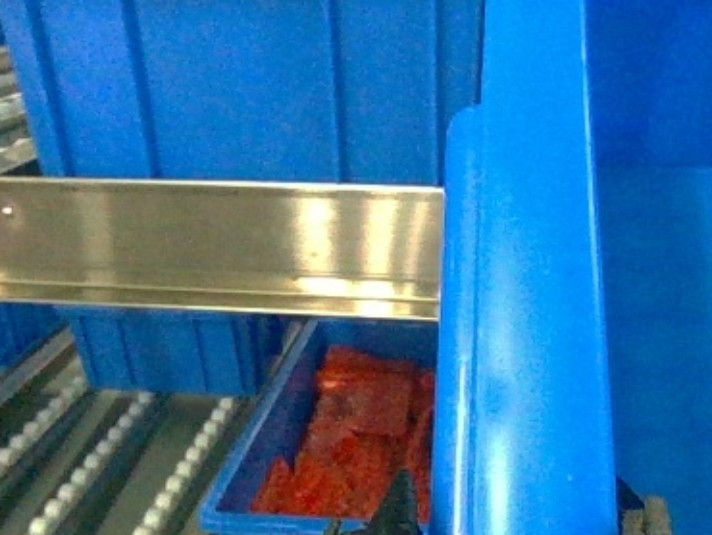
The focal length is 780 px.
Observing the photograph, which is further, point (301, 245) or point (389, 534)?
point (301, 245)

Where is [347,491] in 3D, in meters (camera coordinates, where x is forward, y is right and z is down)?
(0.895, -0.010, 0.262)

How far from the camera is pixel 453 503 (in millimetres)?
78

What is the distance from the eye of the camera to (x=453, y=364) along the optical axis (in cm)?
8.8

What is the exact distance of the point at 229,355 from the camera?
1.067m

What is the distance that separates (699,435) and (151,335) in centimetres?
93.7

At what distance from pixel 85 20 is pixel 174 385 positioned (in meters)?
0.635

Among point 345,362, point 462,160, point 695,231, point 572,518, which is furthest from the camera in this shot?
point 345,362

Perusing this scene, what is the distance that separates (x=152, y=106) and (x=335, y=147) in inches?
5.82

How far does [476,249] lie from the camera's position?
0.094 metres

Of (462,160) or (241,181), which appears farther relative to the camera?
(241,181)

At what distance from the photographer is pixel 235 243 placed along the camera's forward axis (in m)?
0.554

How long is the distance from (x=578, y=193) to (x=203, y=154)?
1.790 feet

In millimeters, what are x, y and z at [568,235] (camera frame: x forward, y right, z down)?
(91, 25, -4)

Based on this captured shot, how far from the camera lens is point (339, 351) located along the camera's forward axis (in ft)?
3.312

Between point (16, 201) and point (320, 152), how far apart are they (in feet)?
0.680

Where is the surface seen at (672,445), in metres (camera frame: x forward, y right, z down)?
(0.238, 0.102, 0.057)

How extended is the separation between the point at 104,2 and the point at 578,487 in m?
0.540

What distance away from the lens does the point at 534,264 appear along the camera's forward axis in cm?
9.0

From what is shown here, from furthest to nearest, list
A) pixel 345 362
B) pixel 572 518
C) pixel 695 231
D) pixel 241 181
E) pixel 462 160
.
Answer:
1. pixel 345 362
2. pixel 241 181
3. pixel 695 231
4. pixel 462 160
5. pixel 572 518

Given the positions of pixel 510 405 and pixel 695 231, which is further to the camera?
pixel 695 231

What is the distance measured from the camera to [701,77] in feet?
0.827

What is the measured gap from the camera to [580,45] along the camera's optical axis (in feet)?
0.354
